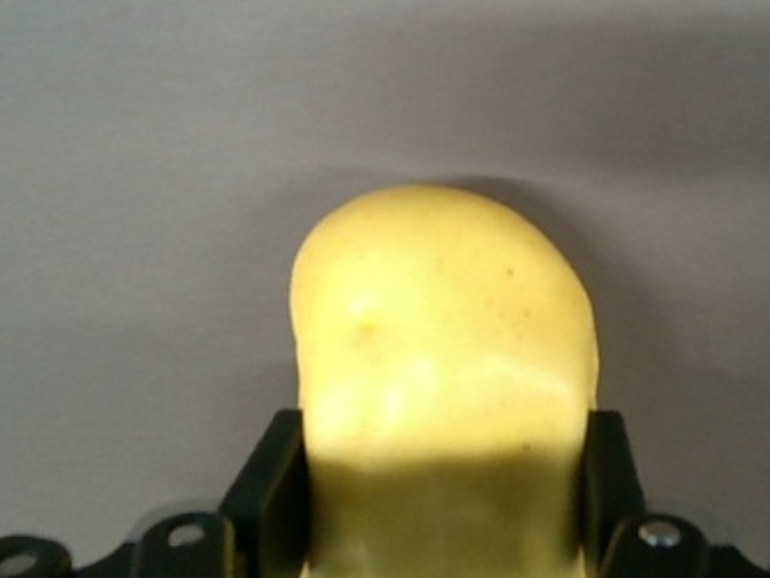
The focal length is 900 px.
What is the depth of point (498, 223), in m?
0.15
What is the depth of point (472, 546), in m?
0.14
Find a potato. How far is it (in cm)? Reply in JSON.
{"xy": [442, 440], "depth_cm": 13.4}
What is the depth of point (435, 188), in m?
0.15
